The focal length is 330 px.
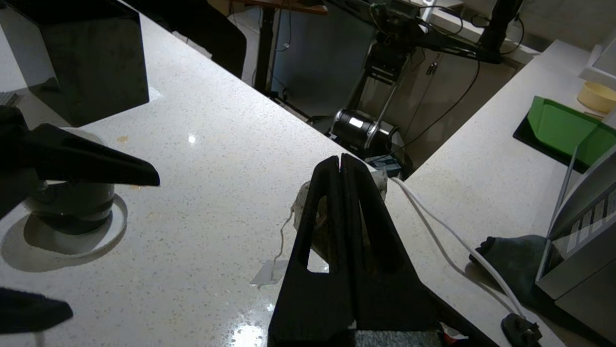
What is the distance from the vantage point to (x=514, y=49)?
4.227ft

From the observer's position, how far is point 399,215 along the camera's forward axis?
20.26 inches

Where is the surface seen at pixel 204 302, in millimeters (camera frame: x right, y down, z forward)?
(-111, 138, 357)

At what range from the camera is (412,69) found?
5.000 feet

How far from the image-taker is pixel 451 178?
24.08 inches

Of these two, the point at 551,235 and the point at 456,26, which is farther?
the point at 456,26

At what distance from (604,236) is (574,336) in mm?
150

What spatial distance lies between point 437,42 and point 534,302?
1.086 m

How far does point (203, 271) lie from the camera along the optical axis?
383 mm

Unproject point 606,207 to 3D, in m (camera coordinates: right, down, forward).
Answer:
(0.341, 0.039, 0.372)

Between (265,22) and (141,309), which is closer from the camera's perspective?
(141,309)

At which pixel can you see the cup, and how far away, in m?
[71,202], 0.341 m

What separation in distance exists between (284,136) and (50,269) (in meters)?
0.380

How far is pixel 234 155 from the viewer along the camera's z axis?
541 millimetres

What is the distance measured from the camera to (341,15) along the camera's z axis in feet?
5.415

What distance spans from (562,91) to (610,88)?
0.273 metres

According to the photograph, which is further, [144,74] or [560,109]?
[560,109]

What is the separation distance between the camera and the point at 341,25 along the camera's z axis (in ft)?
5.530
